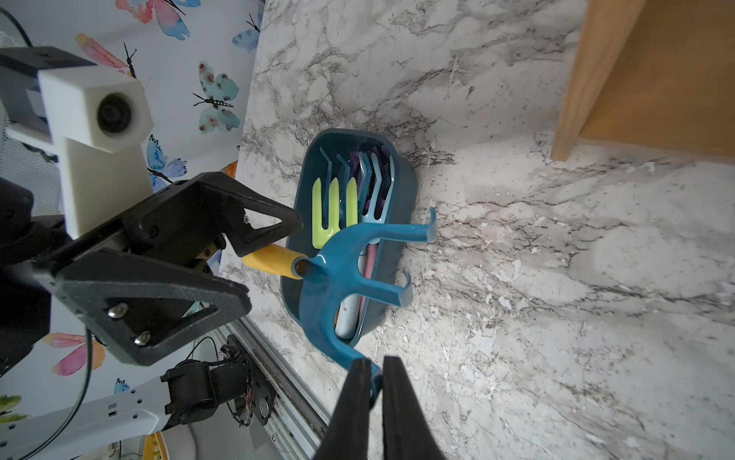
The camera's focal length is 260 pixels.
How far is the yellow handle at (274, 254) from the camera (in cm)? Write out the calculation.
True size ≈ 2.0 cm
Edge pixels: (270, 272), (277, 245)
Size in the image = √((277 − 270)² + (272 − 245)²) = 28 px
Depth = focal length × true size / size in the image = 260 × 2.0 / 28 = 18.6 cm
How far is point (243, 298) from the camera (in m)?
0.119
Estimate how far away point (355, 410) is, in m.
0.070
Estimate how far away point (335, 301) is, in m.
0.125
